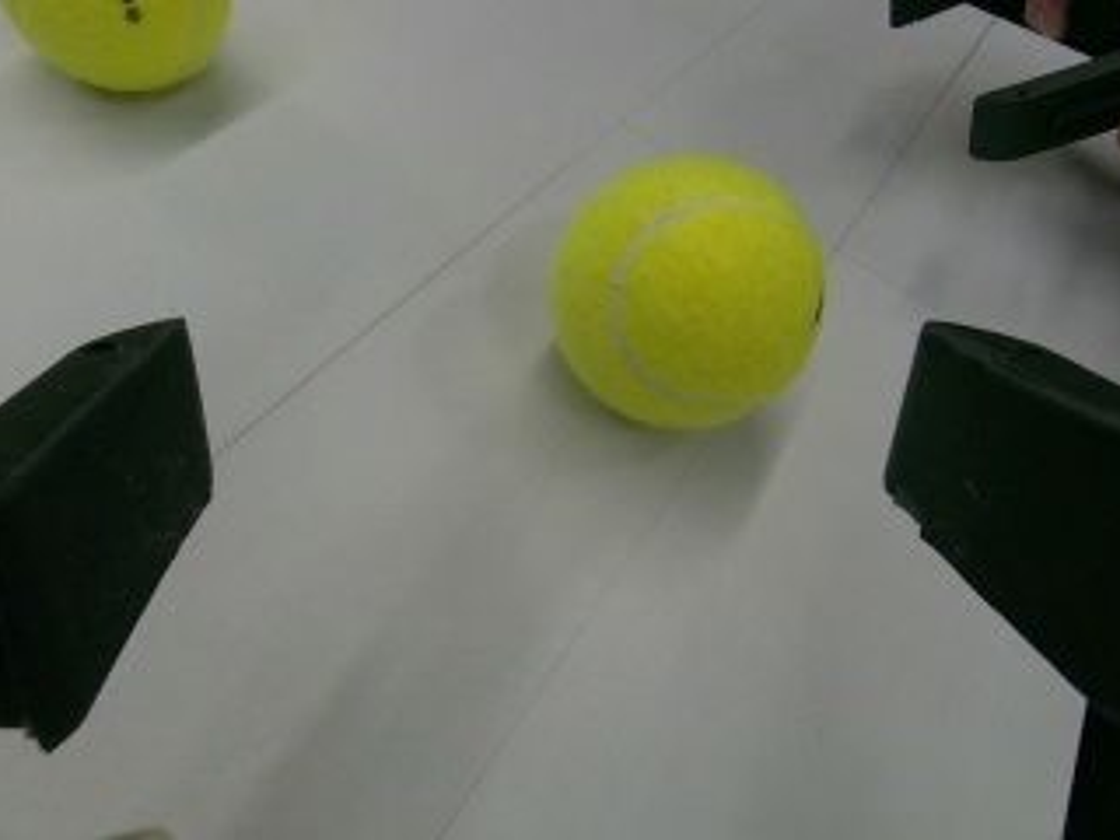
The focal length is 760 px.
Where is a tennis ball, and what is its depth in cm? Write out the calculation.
Position in the image: (687, 271)
Edge pixels: (554, 290), (824, 290)
Apparent span = 824 - 554 = 270 px
Actual span ≈ 6.2 cm
Distance from the camera = focal length · actual span / apparent span = 760 · 6.2 / 270 = 17.5 cm
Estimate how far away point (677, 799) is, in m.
0.154
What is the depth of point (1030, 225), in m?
0.301
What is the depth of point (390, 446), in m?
0.189
